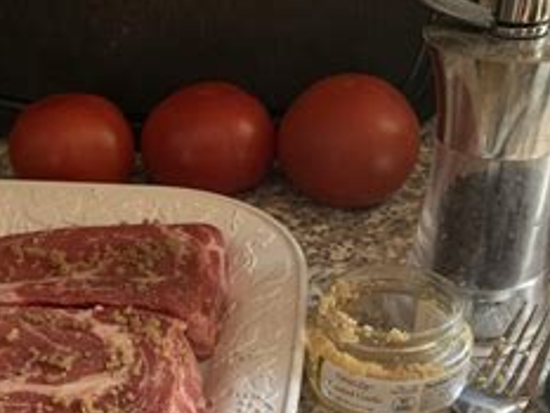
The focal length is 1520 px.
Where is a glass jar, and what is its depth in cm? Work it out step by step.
Position in the image: (390, 345)
Edge pixels: (308, 371), (468, 322)
Size in the image = √((468 − 308)² + (371 − 322)²) = 167 px
True size ≈ 6.9 cm
Distance = focal length × true size / size in the image = 1520 × 6.9 / 167 = 62.8 cm
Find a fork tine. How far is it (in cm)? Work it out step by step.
Position in the image: (506, 350)
Edge pixels: (485, 390), (529, 305)
Size in the image = √((529 − 485)² + (390 − 305)²) = 96 px
True size ≈ 4.1 cm
Distance = focal length × true size / size in the image = 1520 × 4.1 / 96 = 64.9 cm
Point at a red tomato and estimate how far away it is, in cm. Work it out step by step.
Position in the image: (348, 140)
Edge pixels: (277, 154), (418, 126)
Size in the image = √((418 − 277)² + (154 − 126)²) = 144 px
True size ≈ 7.1 cm
Distance = focal length × true size / size in the image = 1520 × 7.1 / 144 = 74.9 cm
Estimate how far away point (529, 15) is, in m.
0.605
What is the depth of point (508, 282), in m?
0.668
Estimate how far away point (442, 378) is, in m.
0.611
